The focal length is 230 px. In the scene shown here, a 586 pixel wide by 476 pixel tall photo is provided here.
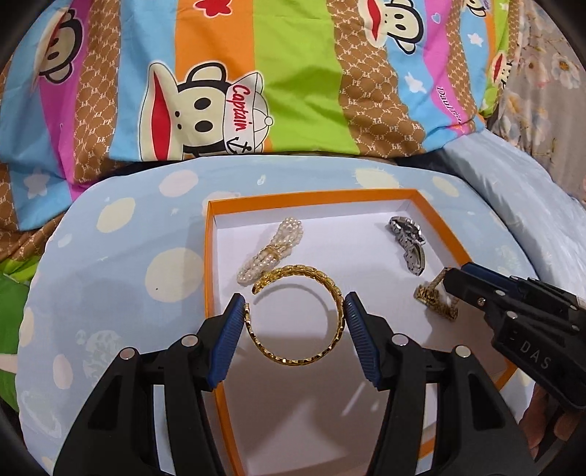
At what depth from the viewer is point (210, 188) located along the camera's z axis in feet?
0.730

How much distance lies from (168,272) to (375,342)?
0.150 meters

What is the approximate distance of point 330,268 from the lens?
0.171 metres

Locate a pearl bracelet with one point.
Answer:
[271, 250]

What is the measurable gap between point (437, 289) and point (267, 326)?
0.140m

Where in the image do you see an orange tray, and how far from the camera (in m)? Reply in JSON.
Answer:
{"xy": [210, 256], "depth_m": 0.144}

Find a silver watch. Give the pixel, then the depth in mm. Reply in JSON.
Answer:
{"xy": [408, 243], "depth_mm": 186}

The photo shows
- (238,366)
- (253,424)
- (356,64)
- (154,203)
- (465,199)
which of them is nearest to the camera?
(253,424)

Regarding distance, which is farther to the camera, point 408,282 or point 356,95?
point 356,95

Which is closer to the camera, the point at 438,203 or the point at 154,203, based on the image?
the point at 154,203

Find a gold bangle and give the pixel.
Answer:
(293, 360)

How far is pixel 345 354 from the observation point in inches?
5.02

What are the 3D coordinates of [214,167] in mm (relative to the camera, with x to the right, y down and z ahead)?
(-93, -84, 249)

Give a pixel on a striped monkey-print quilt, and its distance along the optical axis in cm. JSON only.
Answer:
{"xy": [293, 80], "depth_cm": 30.0}

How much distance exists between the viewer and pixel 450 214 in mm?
241

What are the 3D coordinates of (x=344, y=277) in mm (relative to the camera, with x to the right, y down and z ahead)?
(40, 30, 167)

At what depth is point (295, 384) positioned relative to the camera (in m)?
0.113

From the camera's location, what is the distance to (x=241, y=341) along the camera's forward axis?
12.8 cm

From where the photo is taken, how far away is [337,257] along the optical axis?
0.587 ft

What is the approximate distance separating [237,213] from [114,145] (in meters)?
0.273

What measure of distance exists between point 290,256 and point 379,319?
0.098 m

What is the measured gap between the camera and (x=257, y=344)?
11.8 centimetres

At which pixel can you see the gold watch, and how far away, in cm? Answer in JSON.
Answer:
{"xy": [436, 298], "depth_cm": 15.3}
